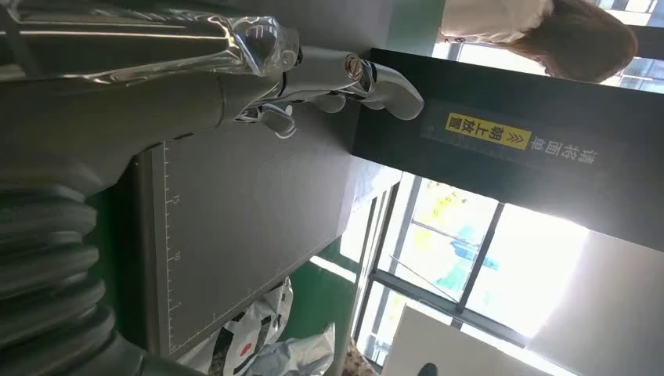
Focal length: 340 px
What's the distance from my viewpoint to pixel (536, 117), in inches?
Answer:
13.2in.
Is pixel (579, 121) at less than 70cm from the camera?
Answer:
Yes.
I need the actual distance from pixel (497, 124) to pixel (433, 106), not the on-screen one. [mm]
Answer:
71mm.
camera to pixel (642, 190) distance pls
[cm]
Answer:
30.8cm.
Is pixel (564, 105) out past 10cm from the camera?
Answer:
Yes.
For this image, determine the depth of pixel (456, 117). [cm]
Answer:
37.3cm.
